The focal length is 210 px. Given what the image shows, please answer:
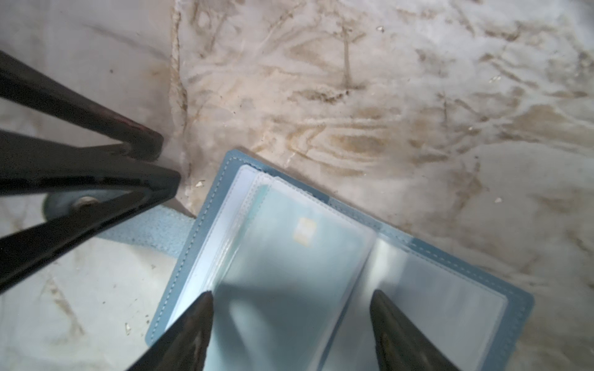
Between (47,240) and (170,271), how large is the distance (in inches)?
1.95

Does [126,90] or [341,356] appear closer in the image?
[341,356]

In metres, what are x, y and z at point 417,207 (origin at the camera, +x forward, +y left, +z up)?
(0.106, -0.064, -0.012)

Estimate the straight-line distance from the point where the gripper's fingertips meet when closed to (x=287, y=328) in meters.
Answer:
0.013

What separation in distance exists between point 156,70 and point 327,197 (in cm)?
11.8

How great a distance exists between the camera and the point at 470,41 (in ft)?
0.360

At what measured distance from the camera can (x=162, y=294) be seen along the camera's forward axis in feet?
0.360

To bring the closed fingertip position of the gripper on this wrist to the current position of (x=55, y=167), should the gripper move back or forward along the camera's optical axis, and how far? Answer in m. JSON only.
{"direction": "back", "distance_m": 0.036}

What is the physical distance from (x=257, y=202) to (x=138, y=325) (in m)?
0.090

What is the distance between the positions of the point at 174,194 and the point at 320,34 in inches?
4.37

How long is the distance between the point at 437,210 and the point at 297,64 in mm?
103

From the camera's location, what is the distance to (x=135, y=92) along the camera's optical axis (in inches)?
4.69

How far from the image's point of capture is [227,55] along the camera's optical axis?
0.117 metres

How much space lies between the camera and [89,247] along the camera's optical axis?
0.114 meters

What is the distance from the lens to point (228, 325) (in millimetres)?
98

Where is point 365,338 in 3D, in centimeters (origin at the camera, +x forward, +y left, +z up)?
(9.6, -3.4, -6.7)

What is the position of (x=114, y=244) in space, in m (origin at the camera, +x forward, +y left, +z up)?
(0.113, 0.097, -0.031)

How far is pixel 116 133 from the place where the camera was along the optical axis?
9.4 centimetres

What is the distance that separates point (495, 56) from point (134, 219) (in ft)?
0.671

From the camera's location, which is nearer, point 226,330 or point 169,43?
point 226,330

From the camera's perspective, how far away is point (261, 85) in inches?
4.52

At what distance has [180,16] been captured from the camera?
0.120m

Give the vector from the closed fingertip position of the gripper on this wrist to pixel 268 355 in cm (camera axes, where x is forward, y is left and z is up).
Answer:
(0.1, 1.0, -2.4)

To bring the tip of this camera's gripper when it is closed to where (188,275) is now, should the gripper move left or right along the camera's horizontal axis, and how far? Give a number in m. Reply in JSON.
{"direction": "left", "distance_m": 0.050}
